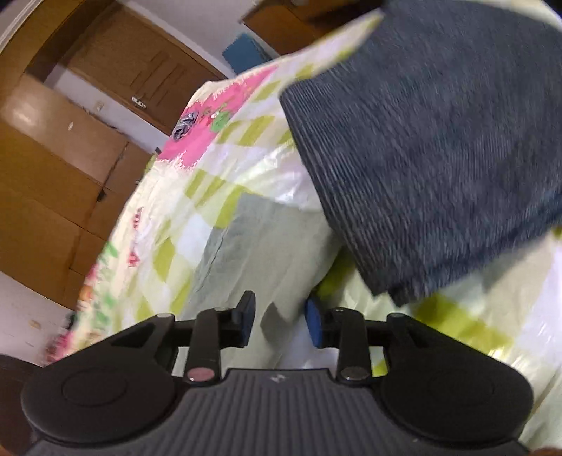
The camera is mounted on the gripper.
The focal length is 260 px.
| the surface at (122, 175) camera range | 183.4 cm |
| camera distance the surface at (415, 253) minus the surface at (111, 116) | -191.3 cm |
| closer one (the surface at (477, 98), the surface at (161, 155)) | the surface at (477, 98) |
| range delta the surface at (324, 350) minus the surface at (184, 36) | -191.0 cm |
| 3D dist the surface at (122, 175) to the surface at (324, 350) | 220.8 cm |
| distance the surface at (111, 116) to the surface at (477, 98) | 281.0 cm |
